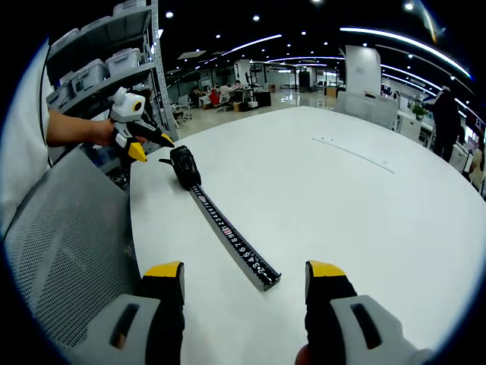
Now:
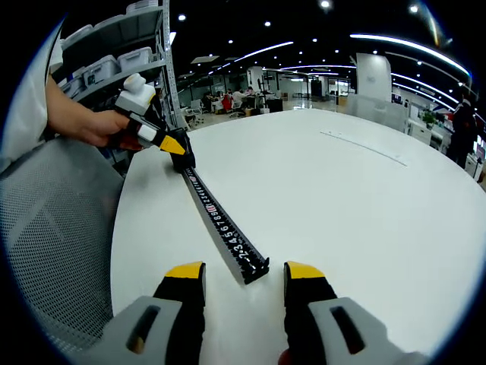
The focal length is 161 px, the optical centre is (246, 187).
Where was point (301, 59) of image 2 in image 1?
[289, 51]
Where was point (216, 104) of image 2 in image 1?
[203, 99]
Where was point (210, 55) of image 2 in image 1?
[197, 50]
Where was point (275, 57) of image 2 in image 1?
[262, 50]
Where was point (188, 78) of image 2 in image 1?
[175, 74]
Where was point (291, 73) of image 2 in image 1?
[278, 65]
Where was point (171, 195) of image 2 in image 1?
[183, 214]
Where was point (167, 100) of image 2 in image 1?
[157, 101]
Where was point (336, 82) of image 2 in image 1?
[324, 73]
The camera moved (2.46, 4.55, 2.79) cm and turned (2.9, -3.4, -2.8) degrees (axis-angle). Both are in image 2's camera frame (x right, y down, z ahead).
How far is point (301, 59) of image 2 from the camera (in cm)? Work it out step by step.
Match in image 1: (289, 51)
Lens distortion: too large to triangulate
Depth by eye ≈ 463.2 cm
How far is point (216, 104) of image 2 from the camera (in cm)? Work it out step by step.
Match in image 1: (203, 99)
Lens distortion: too large to triangulate
Depth by eye ≈ 517.8 cm
